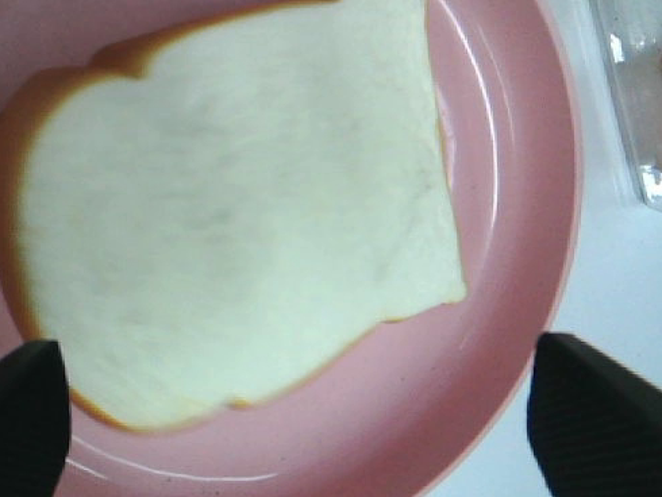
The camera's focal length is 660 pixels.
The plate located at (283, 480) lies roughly 0.116m from the fingertips.
